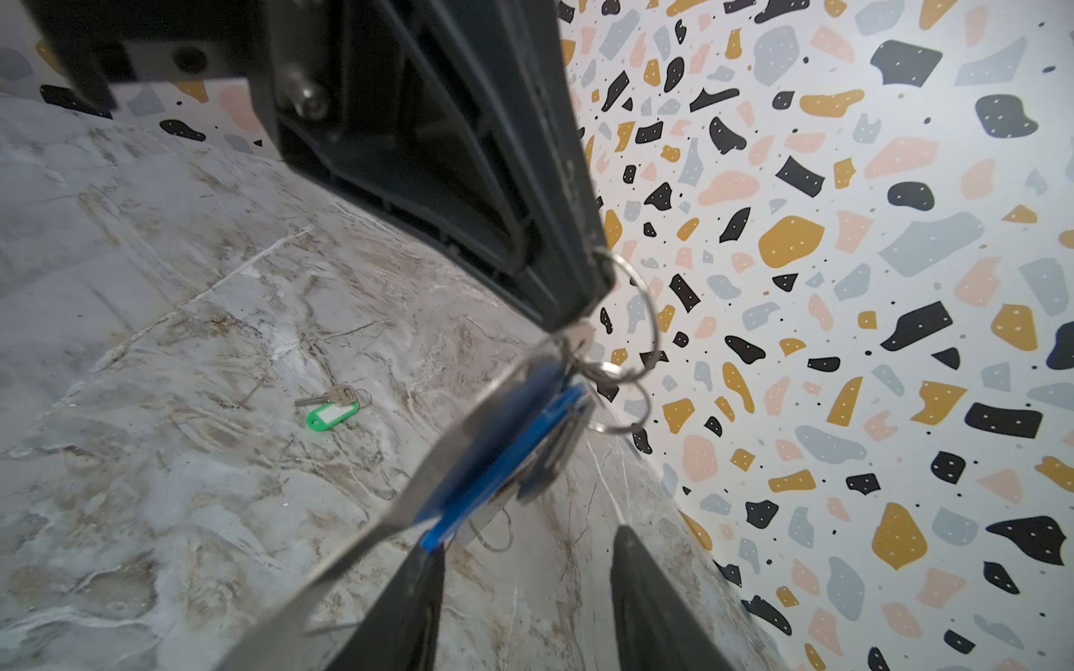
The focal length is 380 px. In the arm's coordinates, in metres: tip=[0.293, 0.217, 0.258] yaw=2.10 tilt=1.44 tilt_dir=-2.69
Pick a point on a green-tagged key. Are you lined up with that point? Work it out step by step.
Green-tagged key: pixel (332, 413)
Spot straight below the gripper: below the picture
Error right in the picture ≈ -0.069 m
Error up in the picture ≈ 0.203 m
Picture right, in the arm's axes = (cos(yaw), sin(yaw)) = (cos(2.10), sin(2.10)) = (-0.505, 0.863)
Picture up, in the arm's axes = (-sin(yaw), cos(yaw)) = (-0.863, -0.505)
Move = error right * picture right + error up * picture up = -0.069 * (-0.505, 0.863) + 0.203 * (-0.863, -0.505) = (-0.140, -0.162) m
Goal = tip + move = (0.293, 0.217) + (-0.140, -0.162) = (0.153, 0.055) m
Distance to move = sqrt((-0.140)^2 + (-0.162)^2) = 0.214 m
Lined up (within 0.02 m)? 0.214 >= 0.02, so no
